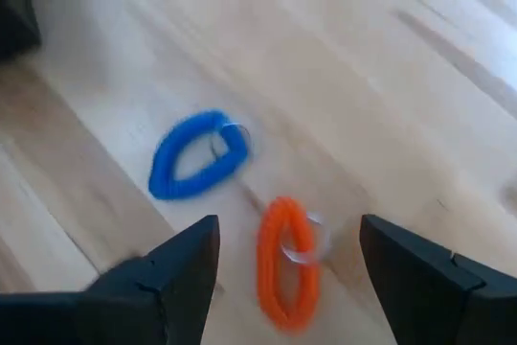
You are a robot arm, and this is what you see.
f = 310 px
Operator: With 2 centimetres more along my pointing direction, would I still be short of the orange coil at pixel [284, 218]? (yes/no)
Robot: yes
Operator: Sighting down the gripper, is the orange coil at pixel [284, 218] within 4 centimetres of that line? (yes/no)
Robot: yes
